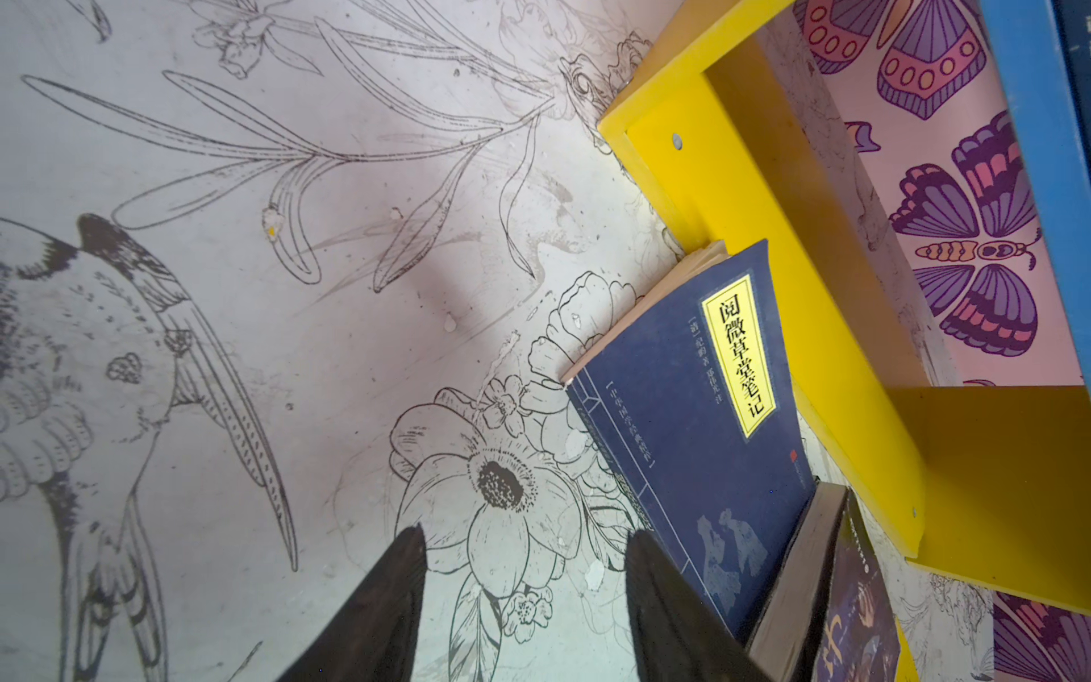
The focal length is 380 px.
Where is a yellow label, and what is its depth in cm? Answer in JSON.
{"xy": [729, 306], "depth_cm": 21.2}
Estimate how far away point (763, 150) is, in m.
0.294
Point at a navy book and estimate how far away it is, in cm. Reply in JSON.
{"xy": [679, 389], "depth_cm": 20.5}
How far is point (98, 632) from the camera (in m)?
0.096
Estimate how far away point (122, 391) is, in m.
0.103
